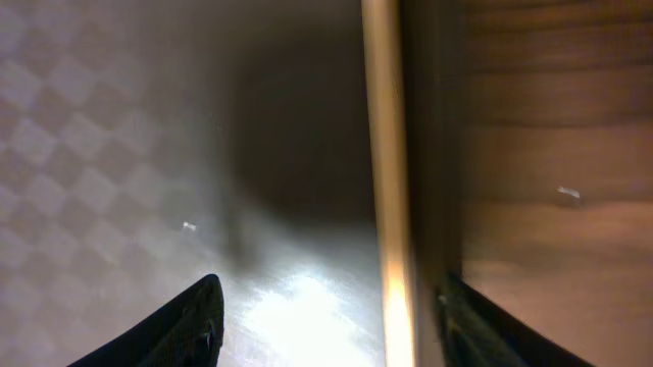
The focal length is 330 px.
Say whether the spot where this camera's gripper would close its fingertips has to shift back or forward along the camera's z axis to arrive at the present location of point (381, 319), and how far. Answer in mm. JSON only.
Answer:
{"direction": "forward", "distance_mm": 20}

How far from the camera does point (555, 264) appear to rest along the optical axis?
0.11 metres

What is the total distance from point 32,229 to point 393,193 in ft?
0.41

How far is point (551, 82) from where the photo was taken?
0.332 ft

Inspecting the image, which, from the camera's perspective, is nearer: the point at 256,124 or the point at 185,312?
the point at 185,312

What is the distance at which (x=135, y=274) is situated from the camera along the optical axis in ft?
0.38

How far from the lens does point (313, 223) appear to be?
0.11m

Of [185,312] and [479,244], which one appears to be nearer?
[185,312]

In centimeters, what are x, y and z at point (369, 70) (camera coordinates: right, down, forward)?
(1.4, -3.4, 10.0)

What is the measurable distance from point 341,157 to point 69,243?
0.326ft

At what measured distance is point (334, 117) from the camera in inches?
4.07

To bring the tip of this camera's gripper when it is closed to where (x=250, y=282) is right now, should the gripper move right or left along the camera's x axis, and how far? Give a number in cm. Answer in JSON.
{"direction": "left", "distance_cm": 2.5}

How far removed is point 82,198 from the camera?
0.11 m

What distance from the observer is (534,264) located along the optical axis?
0.11m

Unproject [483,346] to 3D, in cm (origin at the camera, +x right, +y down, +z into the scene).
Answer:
(3.3, 3.4, 6.9)

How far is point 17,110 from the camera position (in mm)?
107

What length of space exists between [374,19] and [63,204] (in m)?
0.12

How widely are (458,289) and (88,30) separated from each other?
0.13 meters

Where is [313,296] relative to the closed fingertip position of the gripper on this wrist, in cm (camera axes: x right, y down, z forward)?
(-0.3, 0.5, 2.0)

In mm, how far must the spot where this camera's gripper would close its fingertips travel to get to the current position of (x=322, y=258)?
19

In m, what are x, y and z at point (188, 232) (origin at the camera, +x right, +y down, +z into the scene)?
(-0.046, 0.017, 0.112)

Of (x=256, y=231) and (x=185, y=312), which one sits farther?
(x=256, y=231)

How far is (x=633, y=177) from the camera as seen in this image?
0.345 feet

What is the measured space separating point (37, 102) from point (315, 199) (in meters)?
0.10

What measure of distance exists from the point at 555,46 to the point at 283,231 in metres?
0.10
